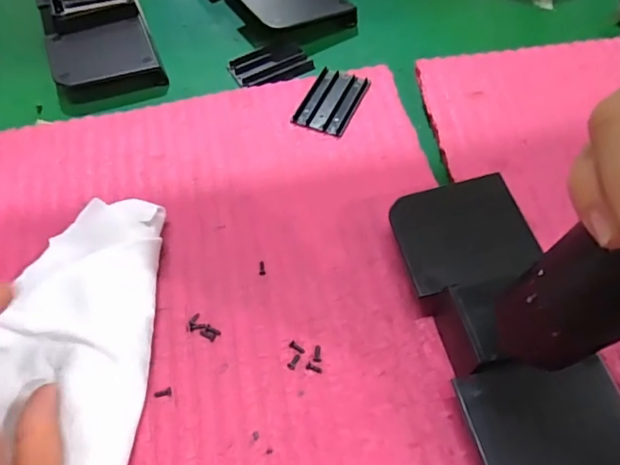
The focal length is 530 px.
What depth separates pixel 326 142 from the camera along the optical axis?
33.5cm

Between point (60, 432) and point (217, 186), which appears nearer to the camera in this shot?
point (60, 432)

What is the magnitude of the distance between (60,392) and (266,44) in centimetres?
27.3

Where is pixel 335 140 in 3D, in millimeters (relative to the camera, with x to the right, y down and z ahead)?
(16, -59, 336)

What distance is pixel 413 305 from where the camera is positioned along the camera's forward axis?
27.5 cm

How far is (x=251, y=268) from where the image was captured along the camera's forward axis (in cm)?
28.9

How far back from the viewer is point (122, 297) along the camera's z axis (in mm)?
261

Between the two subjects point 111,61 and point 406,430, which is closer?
point 406,430

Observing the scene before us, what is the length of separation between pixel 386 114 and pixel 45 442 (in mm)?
263

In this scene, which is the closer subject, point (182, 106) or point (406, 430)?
point (406, 430)

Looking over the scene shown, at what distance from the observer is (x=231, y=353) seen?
0.264 meters

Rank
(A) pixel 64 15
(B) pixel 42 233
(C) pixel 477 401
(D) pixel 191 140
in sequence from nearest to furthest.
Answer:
(C) pixel 477 401
(B) pixel 42 233
(D) pixel 191 140
(A) pixel 64 15

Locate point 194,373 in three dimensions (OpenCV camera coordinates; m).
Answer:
(-0.057, 0.070, 0.260)

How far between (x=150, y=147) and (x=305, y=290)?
14.3 centimetres

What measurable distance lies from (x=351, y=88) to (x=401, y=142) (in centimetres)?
5.2

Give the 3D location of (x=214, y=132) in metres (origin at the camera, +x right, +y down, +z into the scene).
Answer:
(-0.062, -0.065, 0.342)

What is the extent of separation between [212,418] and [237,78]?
0.780ft

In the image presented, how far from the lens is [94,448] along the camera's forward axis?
229mm

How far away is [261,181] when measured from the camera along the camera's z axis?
1.053 ft

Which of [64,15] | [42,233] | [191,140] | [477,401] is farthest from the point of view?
[64,15]

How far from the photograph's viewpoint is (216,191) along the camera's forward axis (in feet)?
1.045

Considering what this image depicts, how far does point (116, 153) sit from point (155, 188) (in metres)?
0.041

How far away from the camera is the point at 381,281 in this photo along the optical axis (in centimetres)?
28.4
